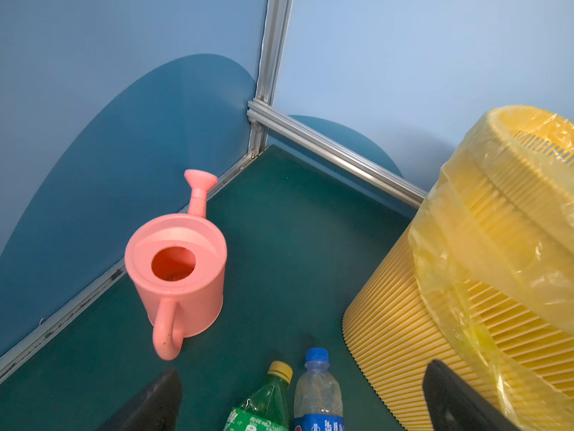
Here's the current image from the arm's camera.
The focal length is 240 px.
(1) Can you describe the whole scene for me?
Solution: A pink watering can stands on a dark green surface in a corner formed by blue panels with metal trim. A ribbed yellow bin with a clear plastic liner is on the right, and two plastic bottles are at the bottom. Dark gripper fingers show at the lower edge.
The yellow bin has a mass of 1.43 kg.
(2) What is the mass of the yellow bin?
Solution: 1.43 kg
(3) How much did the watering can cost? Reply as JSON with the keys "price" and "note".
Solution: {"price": null, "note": "The price can't be told from the photo."}
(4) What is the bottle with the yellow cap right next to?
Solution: It is next to a clear bottle with a blue cap.
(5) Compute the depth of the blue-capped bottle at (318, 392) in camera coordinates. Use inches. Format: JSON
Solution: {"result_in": 10.1}
